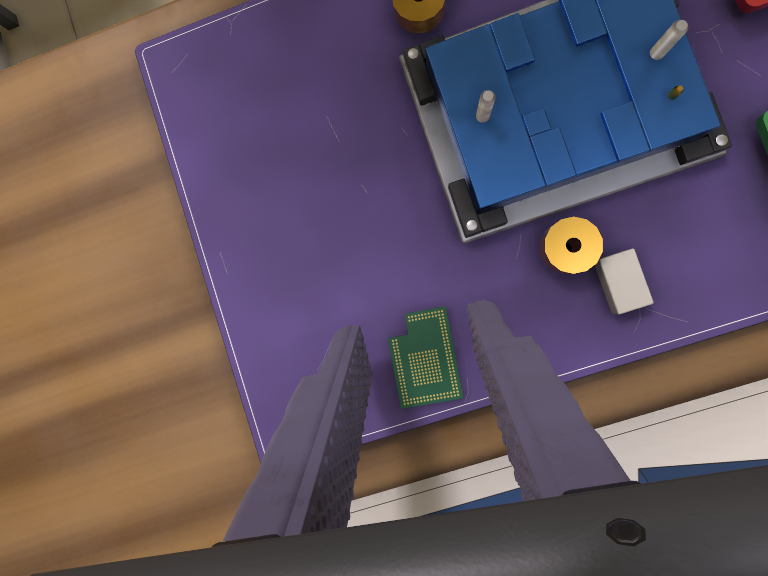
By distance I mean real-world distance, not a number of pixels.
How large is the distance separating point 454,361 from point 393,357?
2.9 cm

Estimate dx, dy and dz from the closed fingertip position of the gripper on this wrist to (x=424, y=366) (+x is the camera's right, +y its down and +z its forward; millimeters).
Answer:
(5, 15, 25)

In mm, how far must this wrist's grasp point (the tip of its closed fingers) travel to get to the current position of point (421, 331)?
26

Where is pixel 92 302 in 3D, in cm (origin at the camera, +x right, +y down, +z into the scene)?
(-15.6, 0.8, 26.1)

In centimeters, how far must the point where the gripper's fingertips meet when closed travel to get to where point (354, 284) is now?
4.9

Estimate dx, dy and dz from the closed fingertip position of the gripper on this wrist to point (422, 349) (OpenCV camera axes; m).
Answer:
(0.004, 0.007, 0.025)

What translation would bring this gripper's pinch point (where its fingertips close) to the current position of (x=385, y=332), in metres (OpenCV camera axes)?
(-0.014, -0.001, 0.030)

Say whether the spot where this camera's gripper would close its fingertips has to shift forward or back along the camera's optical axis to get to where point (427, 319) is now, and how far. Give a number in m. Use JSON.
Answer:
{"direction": "forward", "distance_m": 0.025}

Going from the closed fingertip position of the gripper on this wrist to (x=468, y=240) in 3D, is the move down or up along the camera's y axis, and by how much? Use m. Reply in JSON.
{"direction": "up", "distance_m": 0.044}

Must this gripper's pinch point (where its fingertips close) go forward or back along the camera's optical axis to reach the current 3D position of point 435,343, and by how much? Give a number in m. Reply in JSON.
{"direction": "forward", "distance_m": 0.025}

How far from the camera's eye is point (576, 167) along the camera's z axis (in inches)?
8.28

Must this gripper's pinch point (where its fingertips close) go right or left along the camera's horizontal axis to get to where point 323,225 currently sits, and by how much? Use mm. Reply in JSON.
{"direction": "left", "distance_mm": 44}

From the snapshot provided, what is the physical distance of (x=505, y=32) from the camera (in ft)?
0.697

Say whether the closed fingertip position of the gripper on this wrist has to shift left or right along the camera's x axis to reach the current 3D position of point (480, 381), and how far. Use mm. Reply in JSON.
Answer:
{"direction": "right", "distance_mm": 31}

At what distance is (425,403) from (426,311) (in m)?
0.043

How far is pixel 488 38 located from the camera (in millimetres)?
213

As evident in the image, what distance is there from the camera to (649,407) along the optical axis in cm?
23.0

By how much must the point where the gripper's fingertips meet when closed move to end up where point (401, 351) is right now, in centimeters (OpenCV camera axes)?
(-0.6, 0.8, 2.6)

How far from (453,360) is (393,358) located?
0.093ft

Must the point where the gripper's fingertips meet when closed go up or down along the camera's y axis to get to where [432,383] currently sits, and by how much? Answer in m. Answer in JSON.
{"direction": "down", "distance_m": 0.023}
